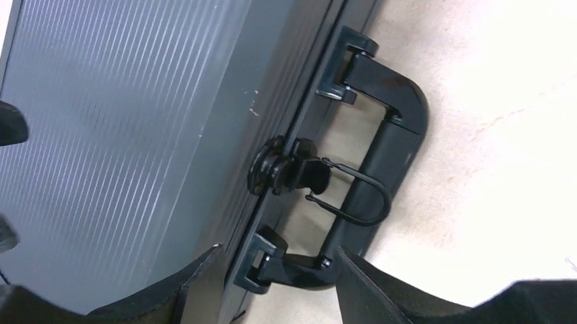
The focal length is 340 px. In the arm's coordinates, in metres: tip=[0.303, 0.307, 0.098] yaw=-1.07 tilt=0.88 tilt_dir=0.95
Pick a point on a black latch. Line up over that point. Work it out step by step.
Black latch: at (284, 172)
Where the gripper would land: (329, 228)
Error right in the image ≈ -0.009 m
Error up in the image ≈ 0.035 m
Image right, in the arm's axes = (cos(yaw), sin(yaw)) = (cos(-1.07), sin(-1.07)) = (0.480, -0.877)
Image up, in the arm's axes = (-sin(yaw), cos(yaw)) = (0.877, 0.480)
Move = error right × image right + error up × image up = -0.009 × (0.480, -0.877) + 0.035 × (0.877, 0.480) = (0.026, 0.025) m
Target = tip + move = (0.303, 0.307) + (0.026, 0.025) = (0.329, 0.332) m
Length of the move = √(0.026² + 0.025²) = 0.036 m
Lined up before the move (within 0.02 m)? 0.036 ≥ 0.02, so no
